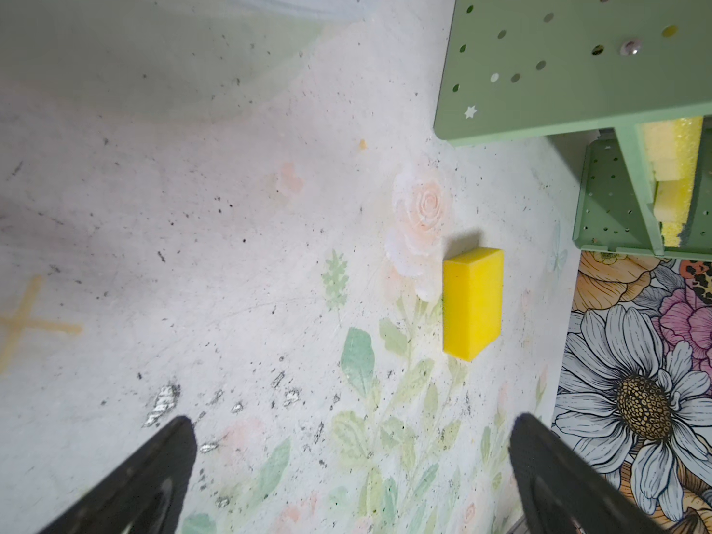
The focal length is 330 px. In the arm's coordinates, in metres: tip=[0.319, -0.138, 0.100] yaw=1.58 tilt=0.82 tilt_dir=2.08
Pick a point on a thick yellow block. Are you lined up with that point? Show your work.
Thick yellow block: pixel (474, 270)
Where the gripper would land if lowered vertically: (224, 347)
Gap right in the image ≈ 0.206 m
Gap up in the image ≈ 0.016 m
Image right, in the arm's axes = (cos(yaw), sin(yaw)) = (cos(1.58), sin(1.58)) = (-0.009, 1.000)
Image up, in the arm's axes = (-sin(yaw), cos(yaw)) = (-1.000, -0.009)
Move = gap right × image right + gap up × image up = 0.206 × (-0.009, 1.000) + 0.016 × (-1.000, -0.009) = (-0.018, 0.206) m
New position = tip + move = (0.319, -0.138) + (-0.018, 0.206) = (0.301, 0.068) m
Length of the move = √((-0.018)² + 0.206²) = 0.207 m
Lined up (within 0.02 m)? 0.207 ≥ 0.02, so no
